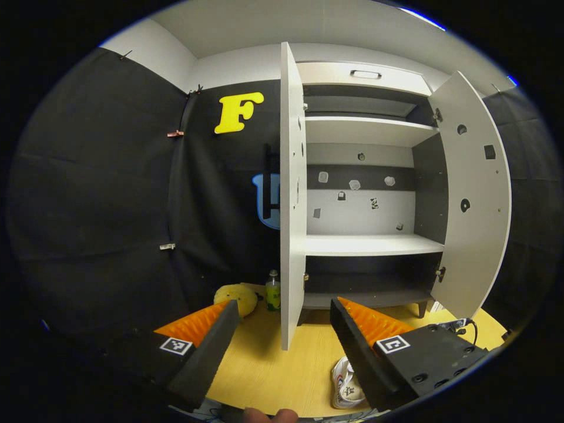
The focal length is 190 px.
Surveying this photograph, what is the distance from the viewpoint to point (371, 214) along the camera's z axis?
0.734 m

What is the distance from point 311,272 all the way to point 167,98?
135.5 centimetres

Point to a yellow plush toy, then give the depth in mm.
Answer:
[237, 293], 603 mm

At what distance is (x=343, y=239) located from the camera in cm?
63.3

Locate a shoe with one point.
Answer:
[346,385]

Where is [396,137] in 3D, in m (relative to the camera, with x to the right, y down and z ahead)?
(0.441, -0.327, 0.576)

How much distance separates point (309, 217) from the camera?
786 mm

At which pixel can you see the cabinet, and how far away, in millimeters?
(371, 244), 562 millimeters

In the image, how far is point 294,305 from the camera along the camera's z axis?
0.337 metres

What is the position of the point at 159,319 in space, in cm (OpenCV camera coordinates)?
(-64.4, 64.0, 66.9)

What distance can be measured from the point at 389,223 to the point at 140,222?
1133mm

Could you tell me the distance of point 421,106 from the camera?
470 mm

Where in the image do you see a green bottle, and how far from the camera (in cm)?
(272, 291), 67.6 cm

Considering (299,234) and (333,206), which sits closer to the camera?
(299,234)

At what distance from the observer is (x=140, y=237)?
0.694 meters

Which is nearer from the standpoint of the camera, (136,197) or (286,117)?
(286,117)

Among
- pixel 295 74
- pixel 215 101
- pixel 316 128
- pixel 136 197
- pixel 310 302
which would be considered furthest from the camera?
pixel 215 101

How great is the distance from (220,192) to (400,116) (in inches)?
40.22

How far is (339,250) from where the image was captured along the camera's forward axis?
1.664ft

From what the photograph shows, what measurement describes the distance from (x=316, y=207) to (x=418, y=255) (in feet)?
1.642

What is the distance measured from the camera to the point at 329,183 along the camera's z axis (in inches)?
29.88
